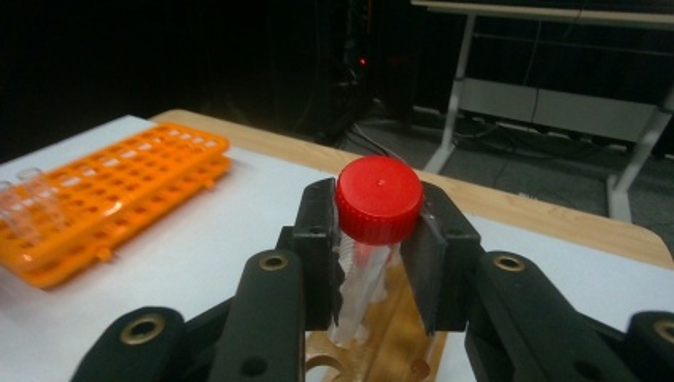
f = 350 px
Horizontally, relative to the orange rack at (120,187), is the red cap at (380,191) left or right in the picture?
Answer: right
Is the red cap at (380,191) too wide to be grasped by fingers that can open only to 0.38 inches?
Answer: yes
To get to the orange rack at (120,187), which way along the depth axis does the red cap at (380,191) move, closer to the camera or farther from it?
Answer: farther
